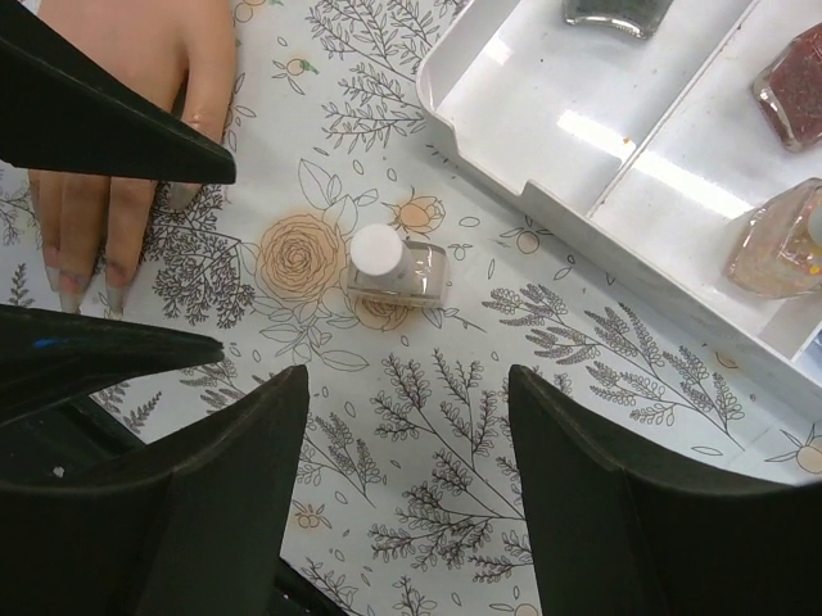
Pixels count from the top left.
Query: So in this shot, is the white cap at [380, 256] right or left of the small polish bottle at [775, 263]?
[1] right [2] left
Result: 2
Query: Would the fingertips overshoot the white cap at [380, 256] if the gripper advanced 1 cm?
[1] Yes [2] No
Result: 2
